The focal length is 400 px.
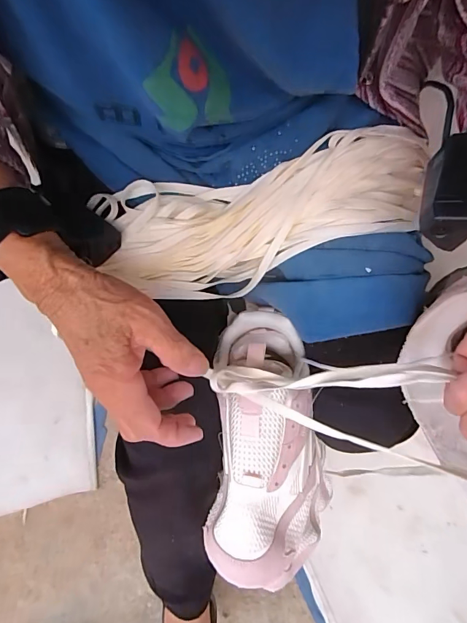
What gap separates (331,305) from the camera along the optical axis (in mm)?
335

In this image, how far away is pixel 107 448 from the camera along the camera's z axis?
2.341 feet

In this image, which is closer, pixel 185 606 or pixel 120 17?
pixel 120 17

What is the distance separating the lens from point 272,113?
305mm

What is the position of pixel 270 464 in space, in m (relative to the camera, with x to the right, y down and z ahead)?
(0.031, 0.126, 0.325)

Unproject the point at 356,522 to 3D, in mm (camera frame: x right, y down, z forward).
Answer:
(220, 377, 700)

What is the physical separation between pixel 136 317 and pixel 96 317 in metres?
0.02

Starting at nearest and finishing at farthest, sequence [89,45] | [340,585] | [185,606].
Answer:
[89,45], [185,606], [340,585]

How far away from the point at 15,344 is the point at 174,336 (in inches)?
24.16

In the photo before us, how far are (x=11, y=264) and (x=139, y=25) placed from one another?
0.15m

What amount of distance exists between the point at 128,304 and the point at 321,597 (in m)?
0.69

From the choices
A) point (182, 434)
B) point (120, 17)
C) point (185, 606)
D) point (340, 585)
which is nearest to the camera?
point (120, 17)

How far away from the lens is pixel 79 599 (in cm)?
70.0

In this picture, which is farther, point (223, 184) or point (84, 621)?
point (84, 621)

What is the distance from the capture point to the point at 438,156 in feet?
0.83

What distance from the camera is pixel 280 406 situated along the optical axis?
0.993 ft

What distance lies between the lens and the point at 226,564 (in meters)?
0.33

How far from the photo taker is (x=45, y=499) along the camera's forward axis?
2.343 ft

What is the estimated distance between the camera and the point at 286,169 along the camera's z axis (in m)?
0.34

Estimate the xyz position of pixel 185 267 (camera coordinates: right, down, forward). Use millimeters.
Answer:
(-41, -38, 344)

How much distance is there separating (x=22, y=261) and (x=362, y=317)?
0.833ft

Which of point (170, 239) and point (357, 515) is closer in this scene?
point (170, 239)

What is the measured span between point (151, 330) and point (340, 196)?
0.645ft
